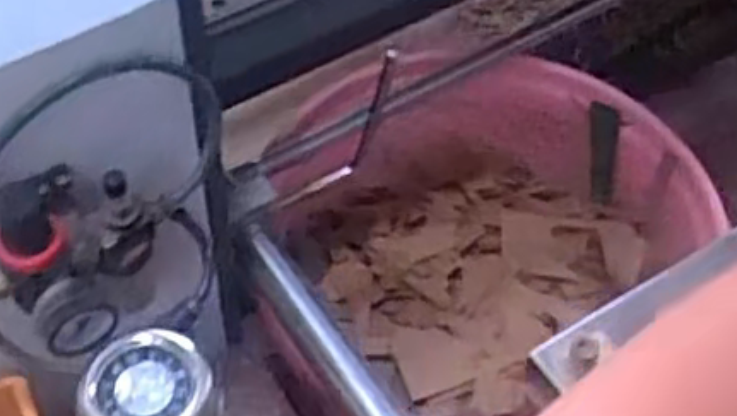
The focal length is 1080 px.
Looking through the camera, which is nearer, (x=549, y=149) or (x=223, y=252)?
(x=223, y=252)

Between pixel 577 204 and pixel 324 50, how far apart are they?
0.311 meters

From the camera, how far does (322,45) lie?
0.946m

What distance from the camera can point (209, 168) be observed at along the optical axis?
662 mm

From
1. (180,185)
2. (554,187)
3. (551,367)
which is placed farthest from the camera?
(554,187)

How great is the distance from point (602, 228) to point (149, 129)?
1.801ft

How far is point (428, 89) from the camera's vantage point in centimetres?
102.1

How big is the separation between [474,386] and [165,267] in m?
0.326

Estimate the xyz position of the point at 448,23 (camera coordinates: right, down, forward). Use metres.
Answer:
(0.074, -0.170, 0.995)

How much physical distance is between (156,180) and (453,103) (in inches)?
19.32

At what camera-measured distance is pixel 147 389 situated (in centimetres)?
56.0

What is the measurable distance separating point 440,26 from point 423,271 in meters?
0.229

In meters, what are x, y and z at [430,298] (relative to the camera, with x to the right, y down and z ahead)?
(0.057, 0.083, 1.013)

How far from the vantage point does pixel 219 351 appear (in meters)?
0.782

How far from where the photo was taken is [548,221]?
41.78 inches

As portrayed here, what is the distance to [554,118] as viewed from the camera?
3.598ft

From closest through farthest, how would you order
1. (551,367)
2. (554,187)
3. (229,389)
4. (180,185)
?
1. (551,367)
2. (180,185)
3. (229,389)
4. (554,187)

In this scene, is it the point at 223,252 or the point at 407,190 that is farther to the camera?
the point at 407,190

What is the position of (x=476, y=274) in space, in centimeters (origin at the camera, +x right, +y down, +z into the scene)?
(10.0, 6.2, 102.2)

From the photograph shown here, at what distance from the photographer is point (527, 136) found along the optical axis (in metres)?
1.100

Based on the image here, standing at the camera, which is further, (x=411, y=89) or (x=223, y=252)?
(x=411, y=89)

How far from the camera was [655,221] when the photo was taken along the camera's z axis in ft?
3.384
